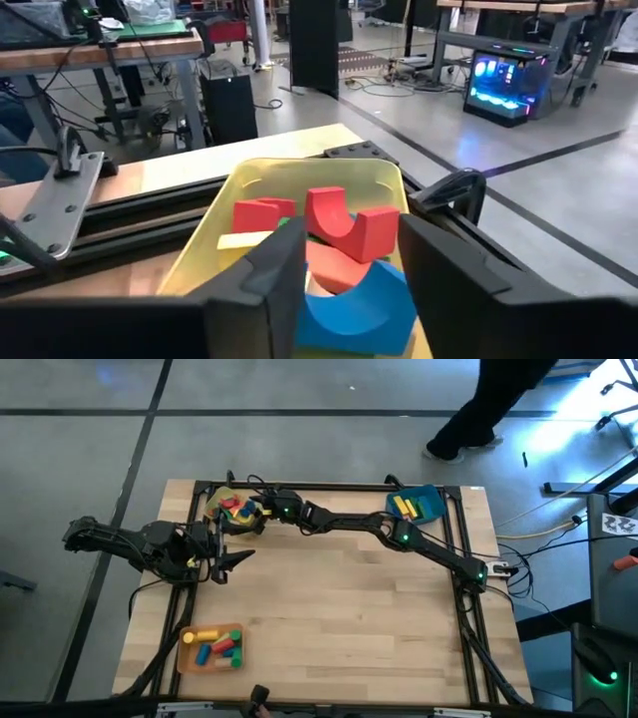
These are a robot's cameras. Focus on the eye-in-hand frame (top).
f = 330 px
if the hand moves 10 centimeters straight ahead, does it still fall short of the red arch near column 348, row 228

no

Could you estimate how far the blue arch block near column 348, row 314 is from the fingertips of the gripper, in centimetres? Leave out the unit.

4.2

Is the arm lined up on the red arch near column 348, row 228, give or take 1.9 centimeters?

no

